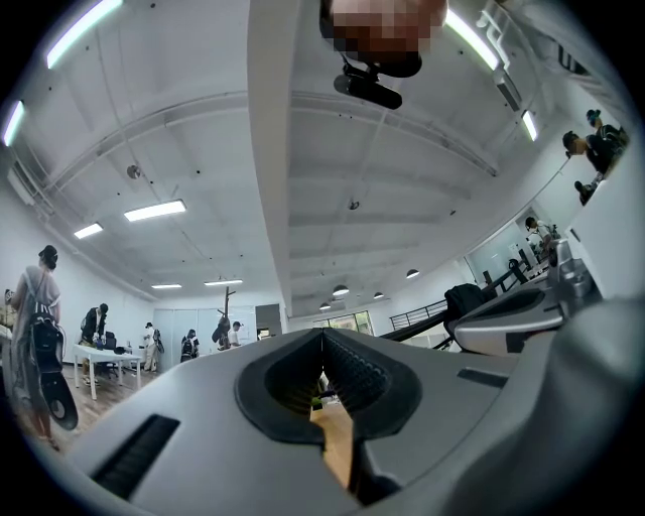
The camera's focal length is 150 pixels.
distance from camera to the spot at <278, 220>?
55.9 inches
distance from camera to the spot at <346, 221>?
146.1 inches
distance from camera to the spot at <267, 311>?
192.8 inches
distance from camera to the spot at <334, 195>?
116.7 inches
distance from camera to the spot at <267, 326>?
184.2 inches
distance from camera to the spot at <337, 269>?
223.3 inches
